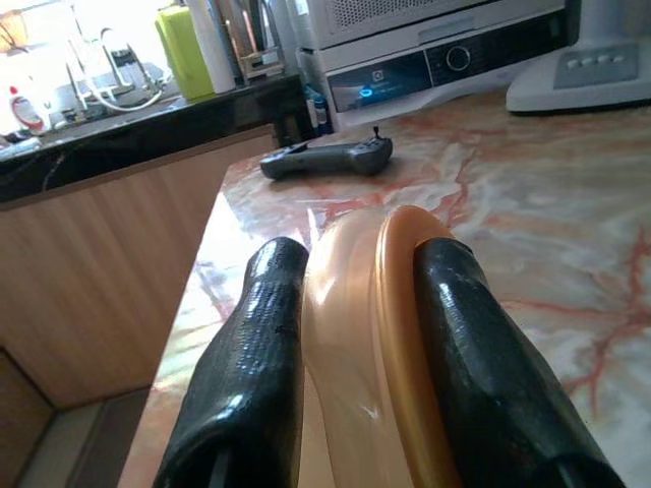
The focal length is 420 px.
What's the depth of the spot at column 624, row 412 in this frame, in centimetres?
19.9 cm
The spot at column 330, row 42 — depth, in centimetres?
85.9 cm
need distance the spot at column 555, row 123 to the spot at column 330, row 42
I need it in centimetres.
50.1 cm
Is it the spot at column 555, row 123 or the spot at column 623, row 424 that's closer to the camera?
the spot at column 623, row 424
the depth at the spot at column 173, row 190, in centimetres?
105.7 cm
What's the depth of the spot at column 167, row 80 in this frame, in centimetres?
135.1 cm
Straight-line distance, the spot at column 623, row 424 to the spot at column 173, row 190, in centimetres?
104.4 cm
